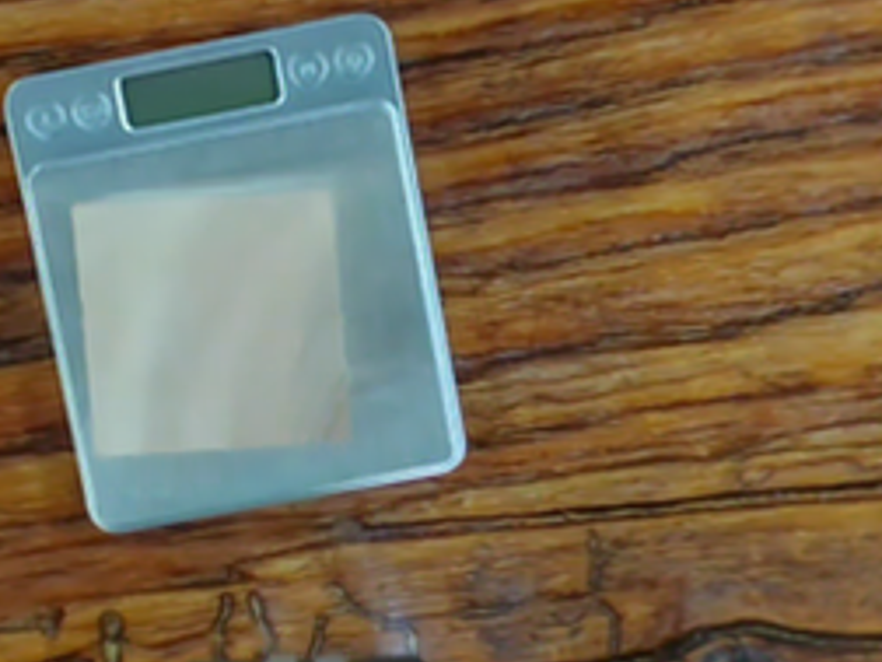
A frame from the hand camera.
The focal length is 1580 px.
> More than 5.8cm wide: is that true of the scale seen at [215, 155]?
yes
